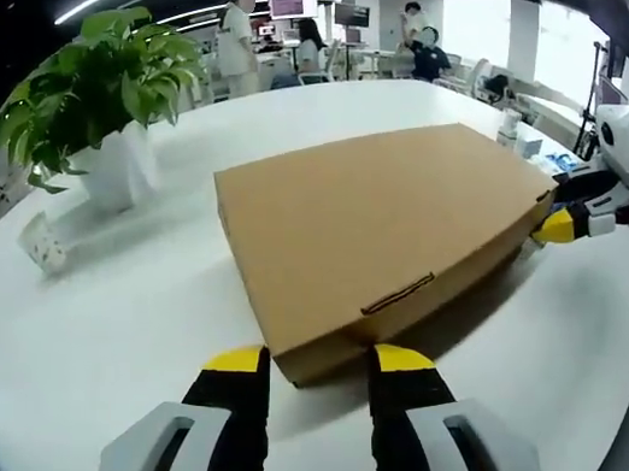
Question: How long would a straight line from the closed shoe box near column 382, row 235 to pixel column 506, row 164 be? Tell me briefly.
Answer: Straight line: 0.18 m.

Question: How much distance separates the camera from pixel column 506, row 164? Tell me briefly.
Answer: The camera is 0.19 m from pixel column 506, row 164.

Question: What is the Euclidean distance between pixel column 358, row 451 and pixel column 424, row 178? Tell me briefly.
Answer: I get 0.19 m.

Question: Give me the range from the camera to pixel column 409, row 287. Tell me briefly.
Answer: The camera is 0.11 m from pixel column 409, row 287.

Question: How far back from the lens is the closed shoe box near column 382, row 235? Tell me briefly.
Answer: About 0.13 m.

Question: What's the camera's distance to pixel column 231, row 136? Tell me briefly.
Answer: 0.49 m or so.

